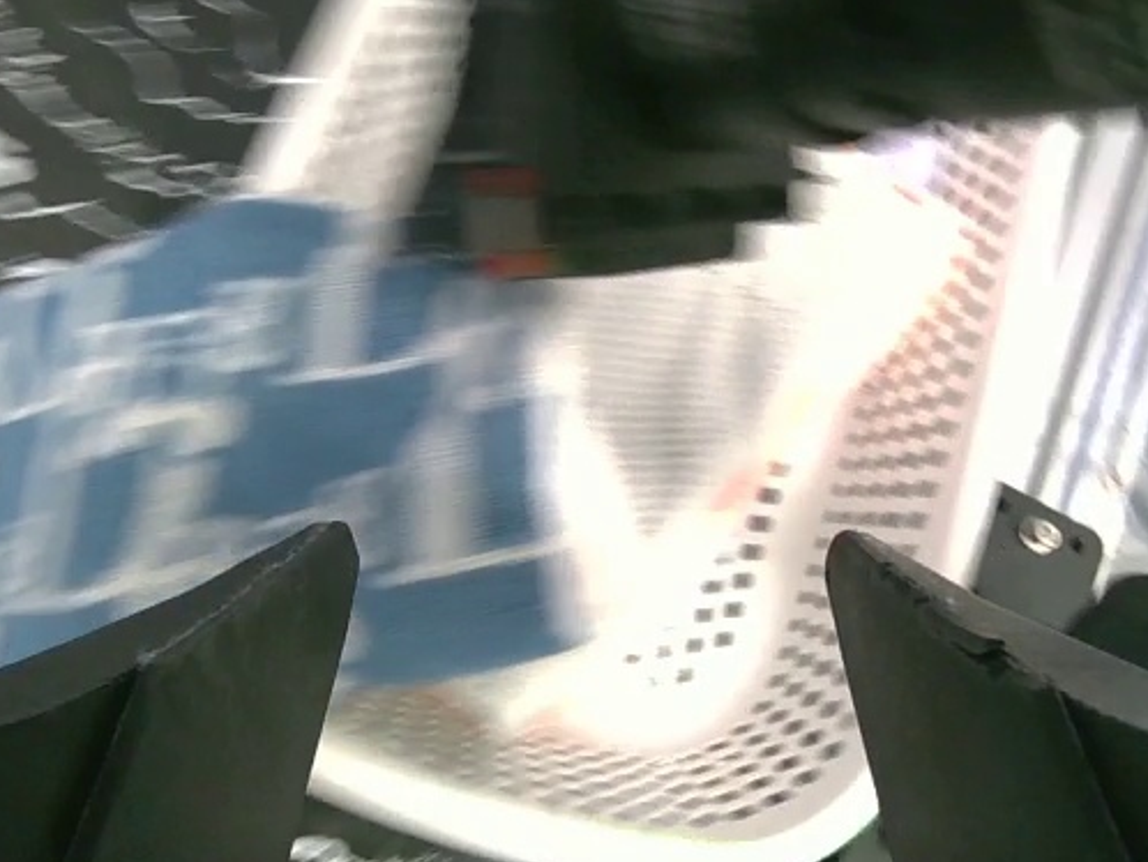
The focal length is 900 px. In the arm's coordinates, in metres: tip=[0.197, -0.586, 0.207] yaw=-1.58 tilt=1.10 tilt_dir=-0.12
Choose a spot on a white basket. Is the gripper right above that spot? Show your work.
White basket: at (766, 791)
Going straight down, the gripper lands at: (541, 578)
Gap right in the image ≈ 0.084 m
Gap up in the image ≈ -0.058 m
Image right, in the arm's axes = (cos(yaw), sin(yaw)) = (cos(-1.58), sin(-1.58)) = (-0.009, -1.000)
Image up, in the arm's axes = (-sin(yaw), cos(yaw)) = (1.000, -0.009)
Move = gap right × image right + gap up × image up = 0.084 × (-0.009, -1.000) + (-0.058) × (1.000, -0.009) = (-0.059, -0.083) m
Target = tip + move = (0.197, -0.586) + (-0.059, -0.083) = (0.138, -0.669) m
Distance to move = √((-0.059)² + (-0.083)²) = 0.102 m
Lined up (within 0.02 m)? 0.102 ≥ 0.02, so no
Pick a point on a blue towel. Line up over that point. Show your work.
Blue towel: at (121, 422)
Going straight down, the gripper lands at: (541, 578)
Gap right in the image ≈ -0.103 m
Gap up in the image ≈ 0.039 m
Image right, in the arm's axes = (cos(yaw), sin(yaw)) = (cos(-1.58), sin(-1.58)) = (-0.009, -1.000)
Image up, in the arm's axes = (-sin(yaw), cos(yaw)) = (1.000, -0.009)
Move = gap right × image right + gap up × image up = -0.103 × (-0.009, -1.000) + 0.039 × (1.000, -0.009) = (0.040, 0.103) m
Target = tip + move = (0.197, -0.586) + (0.040, 0.103) = (0.237, -0.483) m
Distance to move = √(0.040² + 0.103²) = 0.110 m
Lined up before the move (within 0.02 m)? 0.110 ≥ 0.02, so no
